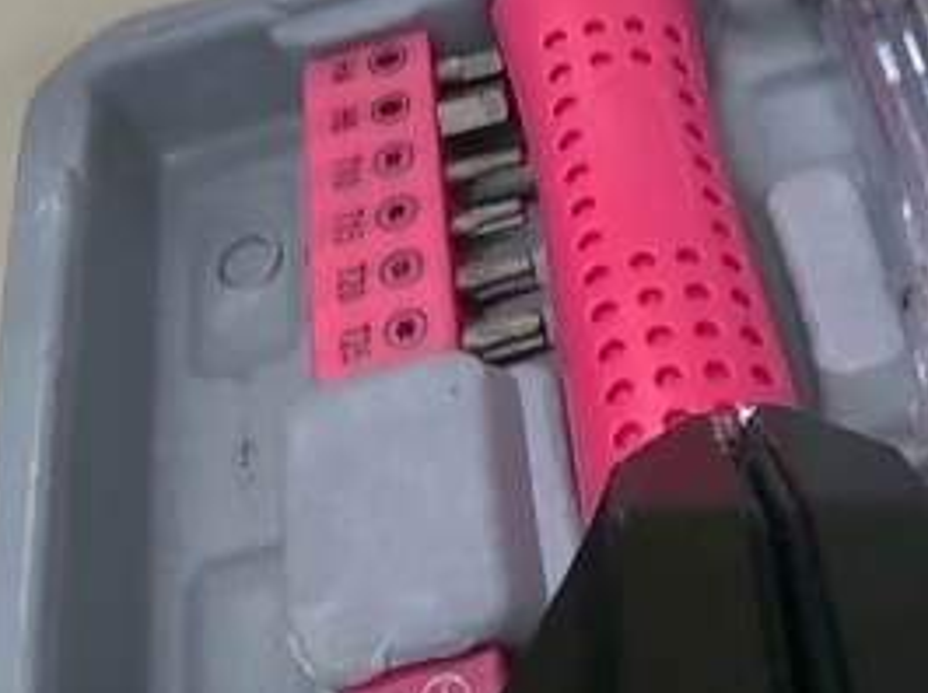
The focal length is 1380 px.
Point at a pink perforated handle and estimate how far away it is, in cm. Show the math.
Location: (670, 337)
Edges: (543, 233), (729, 199)
Size in pixels = √((729 - 543)² + (233 - 199)²) = 189 px
Actual size ≈ 1.9 cm
Depth = focal length × actual size / size in pixels = 1380 × 1.9 / 189 = 13.9 cm
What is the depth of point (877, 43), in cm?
14.8
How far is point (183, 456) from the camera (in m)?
0.150
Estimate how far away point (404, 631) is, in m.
0.122
